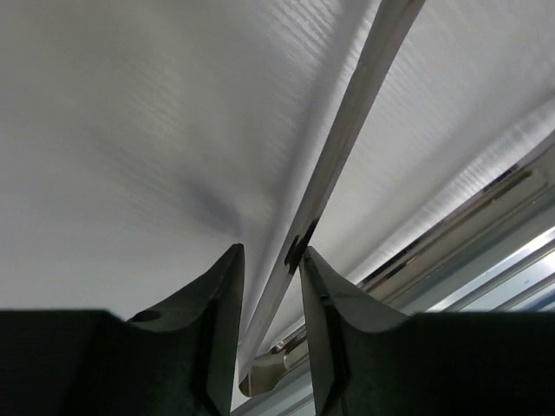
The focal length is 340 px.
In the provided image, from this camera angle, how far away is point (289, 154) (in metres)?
0.14

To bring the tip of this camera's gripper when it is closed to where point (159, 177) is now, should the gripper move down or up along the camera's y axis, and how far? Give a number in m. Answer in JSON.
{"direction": "up", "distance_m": 0.033}

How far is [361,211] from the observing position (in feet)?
0.52

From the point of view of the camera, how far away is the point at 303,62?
0.12m

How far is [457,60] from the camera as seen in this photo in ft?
0.40

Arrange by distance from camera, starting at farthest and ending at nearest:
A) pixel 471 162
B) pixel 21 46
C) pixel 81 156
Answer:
pixel 471 162 > pixel 81 156 > pixel 21 46

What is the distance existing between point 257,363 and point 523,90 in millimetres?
195

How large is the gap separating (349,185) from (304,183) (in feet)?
0.07

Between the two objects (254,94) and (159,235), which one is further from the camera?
(159,235)

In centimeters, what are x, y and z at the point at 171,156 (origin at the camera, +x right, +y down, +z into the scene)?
(-4.2, -2.1, 13.1)

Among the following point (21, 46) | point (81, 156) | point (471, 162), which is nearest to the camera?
point (21, 46)

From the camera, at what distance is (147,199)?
0.14 metres

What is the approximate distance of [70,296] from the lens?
0.17 m

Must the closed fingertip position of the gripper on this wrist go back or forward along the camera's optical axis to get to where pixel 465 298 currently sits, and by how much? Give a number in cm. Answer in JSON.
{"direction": "forward", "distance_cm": 5.7}

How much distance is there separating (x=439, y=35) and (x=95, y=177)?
13.8cm

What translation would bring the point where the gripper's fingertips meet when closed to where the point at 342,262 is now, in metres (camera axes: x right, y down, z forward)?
(0.035, 0.007, 0.027)

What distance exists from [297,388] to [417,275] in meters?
0.13

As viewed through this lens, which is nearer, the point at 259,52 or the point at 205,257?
the point at 259,52

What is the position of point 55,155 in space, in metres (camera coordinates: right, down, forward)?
(-0.084, -0.021, 0.125)

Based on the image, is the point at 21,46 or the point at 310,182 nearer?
the point at 21,46

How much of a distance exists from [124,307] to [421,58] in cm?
17.7

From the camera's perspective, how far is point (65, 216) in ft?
0.46

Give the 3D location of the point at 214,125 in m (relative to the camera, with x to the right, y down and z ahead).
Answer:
(-0.024, -0.032, 0.126)

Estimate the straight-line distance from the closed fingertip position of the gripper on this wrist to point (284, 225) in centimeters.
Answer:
1.6

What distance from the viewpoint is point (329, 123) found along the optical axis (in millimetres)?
131

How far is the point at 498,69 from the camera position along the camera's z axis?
126 mm

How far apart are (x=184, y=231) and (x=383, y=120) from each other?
9.7cm
